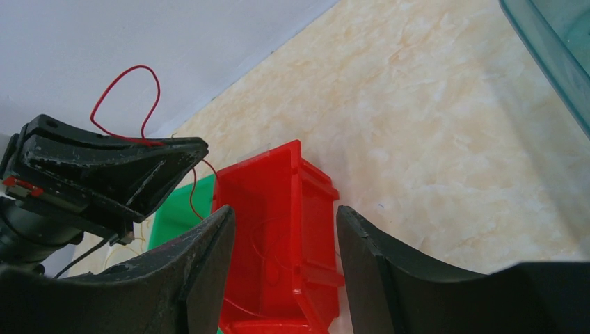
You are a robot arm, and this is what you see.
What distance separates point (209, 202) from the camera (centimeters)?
It's roughly 40.6 centimeters from the lens.
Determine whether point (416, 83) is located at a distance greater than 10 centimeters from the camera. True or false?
True
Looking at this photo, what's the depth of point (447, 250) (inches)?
9.7 inches from the camera.
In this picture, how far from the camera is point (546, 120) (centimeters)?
Close to 23.7 centimeters.
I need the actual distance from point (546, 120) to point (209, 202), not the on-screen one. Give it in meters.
I get 0.369 meters.
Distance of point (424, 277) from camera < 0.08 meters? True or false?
True
